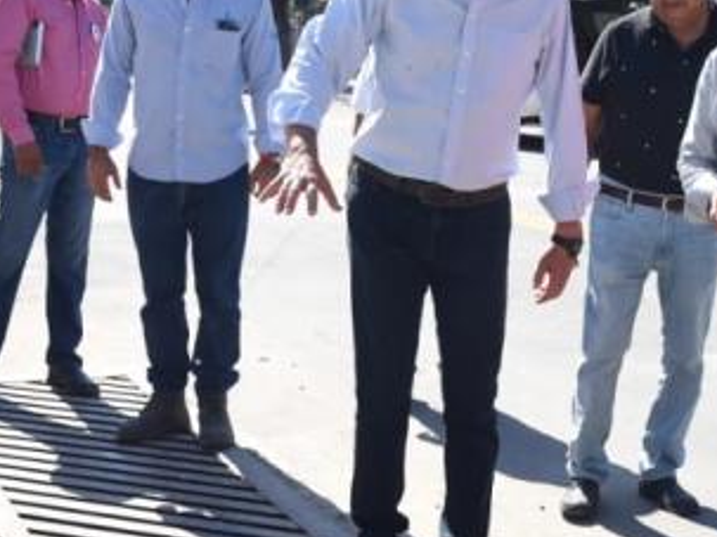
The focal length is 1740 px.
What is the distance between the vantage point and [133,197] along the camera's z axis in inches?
257

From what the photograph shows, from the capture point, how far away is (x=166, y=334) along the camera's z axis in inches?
253

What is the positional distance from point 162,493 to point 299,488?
0.46 meters

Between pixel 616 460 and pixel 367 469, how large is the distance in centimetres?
197

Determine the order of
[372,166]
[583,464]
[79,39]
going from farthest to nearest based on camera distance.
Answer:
1. [79,39]
2. [583,464]
3. [372,166]

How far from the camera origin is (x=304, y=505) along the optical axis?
5620mm

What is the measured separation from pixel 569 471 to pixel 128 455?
1.57 metres

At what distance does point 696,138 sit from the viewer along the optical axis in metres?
5.05

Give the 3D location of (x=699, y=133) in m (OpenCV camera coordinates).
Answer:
(1.00, -0.40, 5.04)

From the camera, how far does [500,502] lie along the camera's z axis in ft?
18.9

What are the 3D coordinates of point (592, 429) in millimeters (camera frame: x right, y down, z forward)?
(770, 529, 5673)

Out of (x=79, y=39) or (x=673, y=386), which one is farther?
(x=79, y=39)

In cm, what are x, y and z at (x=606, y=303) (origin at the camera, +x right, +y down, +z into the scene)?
(83, 12, 579)

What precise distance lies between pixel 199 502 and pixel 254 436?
98 cm

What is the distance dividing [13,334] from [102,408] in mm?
1799

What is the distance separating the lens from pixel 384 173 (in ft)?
15.0

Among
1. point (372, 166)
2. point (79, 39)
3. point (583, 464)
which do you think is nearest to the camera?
point (372, 166)

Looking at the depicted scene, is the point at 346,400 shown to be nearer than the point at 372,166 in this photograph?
No

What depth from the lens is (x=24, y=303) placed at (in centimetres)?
958

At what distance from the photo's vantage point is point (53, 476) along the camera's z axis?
5.92m

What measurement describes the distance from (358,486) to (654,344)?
13.5 ft

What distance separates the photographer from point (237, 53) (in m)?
6.38

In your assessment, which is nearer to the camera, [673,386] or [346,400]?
[673,386]
